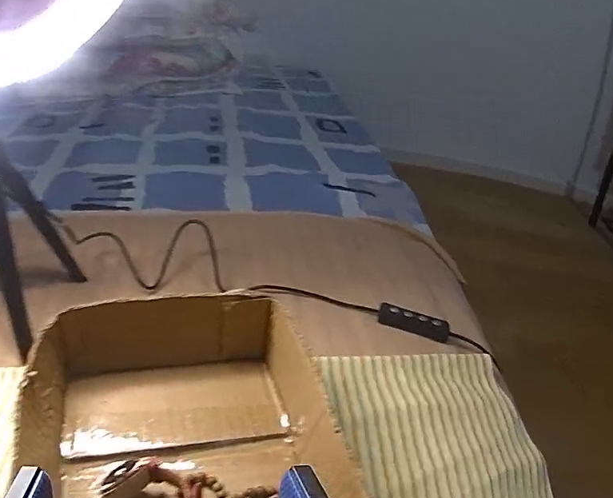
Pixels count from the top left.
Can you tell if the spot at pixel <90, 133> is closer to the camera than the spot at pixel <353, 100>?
yep

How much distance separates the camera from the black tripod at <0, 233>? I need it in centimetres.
32.2

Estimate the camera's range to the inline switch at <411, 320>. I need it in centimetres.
43.7

